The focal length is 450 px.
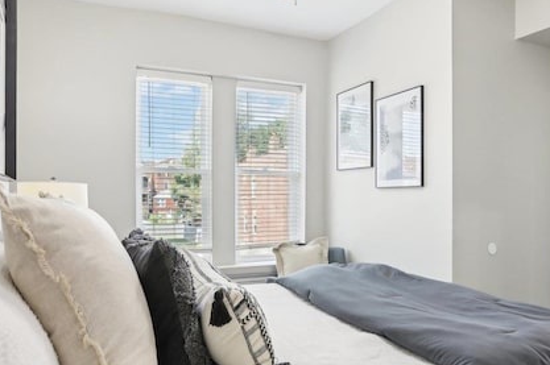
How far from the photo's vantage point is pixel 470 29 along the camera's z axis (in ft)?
9.99

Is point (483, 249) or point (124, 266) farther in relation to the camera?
point (483, 249)

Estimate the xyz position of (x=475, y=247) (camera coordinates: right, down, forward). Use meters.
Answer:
(1.38, 0.45, 3.00)

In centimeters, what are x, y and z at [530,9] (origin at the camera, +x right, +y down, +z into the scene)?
(179, -121, 310)

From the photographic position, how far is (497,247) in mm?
3094

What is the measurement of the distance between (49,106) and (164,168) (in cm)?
94

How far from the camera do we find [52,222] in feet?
3.21

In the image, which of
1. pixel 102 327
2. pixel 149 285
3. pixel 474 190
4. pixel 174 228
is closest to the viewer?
pixel 102 327

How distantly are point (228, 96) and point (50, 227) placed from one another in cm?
322

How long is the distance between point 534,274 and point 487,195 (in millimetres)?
769

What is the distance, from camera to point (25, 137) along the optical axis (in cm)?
345

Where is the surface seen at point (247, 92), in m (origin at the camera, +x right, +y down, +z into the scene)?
(-0.24, -0.81, 4.19)

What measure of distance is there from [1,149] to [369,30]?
305cm

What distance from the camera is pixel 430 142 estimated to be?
10.4ft

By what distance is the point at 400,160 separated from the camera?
3437 mm

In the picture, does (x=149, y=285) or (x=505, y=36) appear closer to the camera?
(x=149, y=285)

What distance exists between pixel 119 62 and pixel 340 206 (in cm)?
223

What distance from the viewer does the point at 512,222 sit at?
124 inches

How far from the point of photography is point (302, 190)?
14.3 ft

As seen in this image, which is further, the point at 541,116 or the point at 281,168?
the point at 281,168

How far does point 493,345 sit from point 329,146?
10.5ft

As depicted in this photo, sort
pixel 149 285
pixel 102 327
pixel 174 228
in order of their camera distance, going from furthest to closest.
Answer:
pixel 174 228
pixel 149 285
pixel 102 327

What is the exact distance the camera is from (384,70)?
12.0 feet
